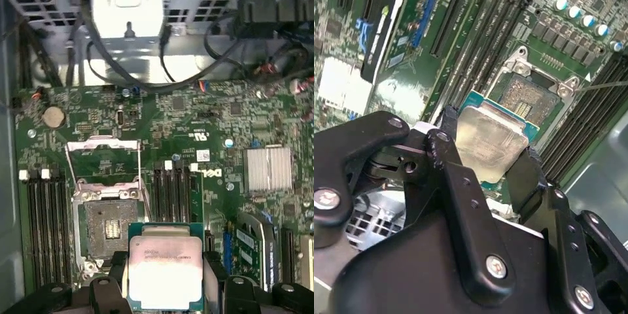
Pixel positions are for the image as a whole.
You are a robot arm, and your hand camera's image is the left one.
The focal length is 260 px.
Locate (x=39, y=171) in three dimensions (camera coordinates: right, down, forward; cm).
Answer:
(-11.4, 1.4, 24.9)

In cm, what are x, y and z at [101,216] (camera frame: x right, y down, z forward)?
(-5.5, 5.8, 25.2)

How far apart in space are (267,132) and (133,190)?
14.8 cm

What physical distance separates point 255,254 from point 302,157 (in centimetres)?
12.5

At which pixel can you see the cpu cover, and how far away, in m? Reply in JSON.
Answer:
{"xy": [104, 145], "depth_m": 0.251}

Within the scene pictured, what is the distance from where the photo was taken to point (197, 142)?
26.3 cm

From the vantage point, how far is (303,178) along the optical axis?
0.885 ft

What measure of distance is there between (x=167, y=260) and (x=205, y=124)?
15.2 centimetres

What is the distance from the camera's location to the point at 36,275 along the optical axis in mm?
251

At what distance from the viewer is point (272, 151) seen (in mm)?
260

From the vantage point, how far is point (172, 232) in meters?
0.159

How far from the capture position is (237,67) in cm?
27.6

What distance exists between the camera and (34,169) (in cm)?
25.2

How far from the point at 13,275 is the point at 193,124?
9.02 inches

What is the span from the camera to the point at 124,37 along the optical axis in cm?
17.7

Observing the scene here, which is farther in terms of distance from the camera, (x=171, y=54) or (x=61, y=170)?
(x=171, y=54)
